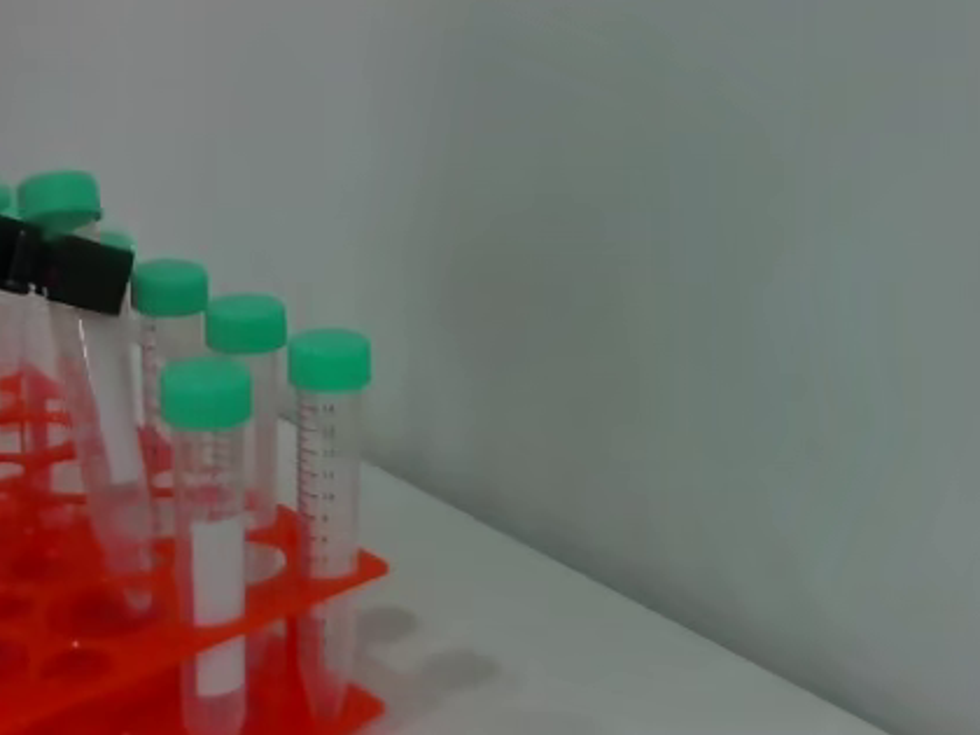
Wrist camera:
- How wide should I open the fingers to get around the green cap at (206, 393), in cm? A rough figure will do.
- 2 cm or so.
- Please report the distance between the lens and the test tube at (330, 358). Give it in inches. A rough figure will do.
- 14 in from the camera.
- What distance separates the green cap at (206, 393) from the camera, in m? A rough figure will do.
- Around 0.34 m.
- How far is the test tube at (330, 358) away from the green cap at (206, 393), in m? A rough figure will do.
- My estimate is 0.04 m.
